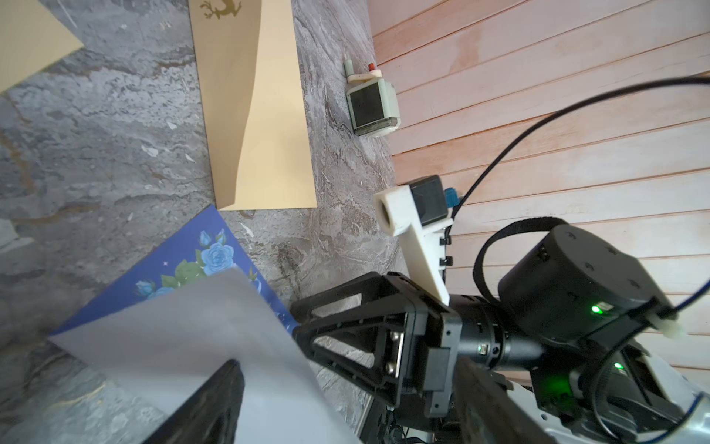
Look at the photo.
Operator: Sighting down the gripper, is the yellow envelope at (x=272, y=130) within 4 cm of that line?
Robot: Nope
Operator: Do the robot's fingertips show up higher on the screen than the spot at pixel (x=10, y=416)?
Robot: Yep
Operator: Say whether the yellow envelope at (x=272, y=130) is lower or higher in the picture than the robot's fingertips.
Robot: Higher
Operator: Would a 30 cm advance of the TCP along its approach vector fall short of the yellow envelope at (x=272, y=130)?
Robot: Nope
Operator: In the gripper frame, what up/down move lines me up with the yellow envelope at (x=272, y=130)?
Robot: Up 6.2 cm
